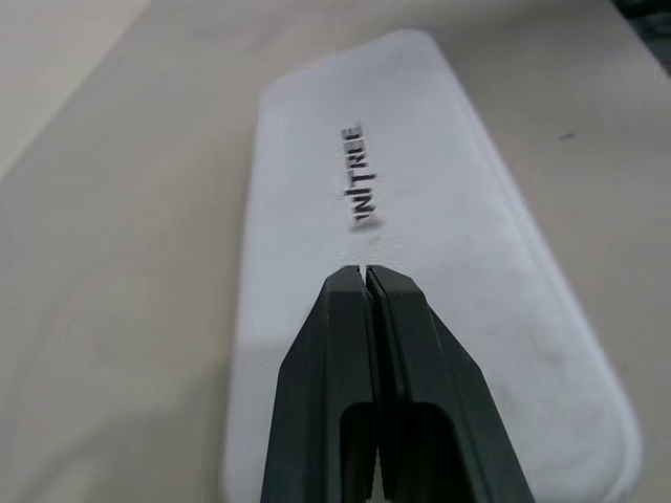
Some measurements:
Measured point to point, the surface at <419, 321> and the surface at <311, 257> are 56mm apart.
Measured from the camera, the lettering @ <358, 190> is 129mm away.
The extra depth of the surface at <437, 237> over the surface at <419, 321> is 40mm.
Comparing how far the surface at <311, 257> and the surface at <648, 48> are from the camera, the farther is the surface at <648, 48>.
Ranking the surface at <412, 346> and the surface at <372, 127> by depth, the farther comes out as the surface at <372, 127>.
